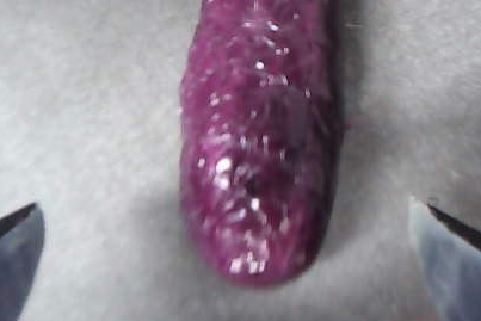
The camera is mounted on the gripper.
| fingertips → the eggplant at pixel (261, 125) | 24 mm |
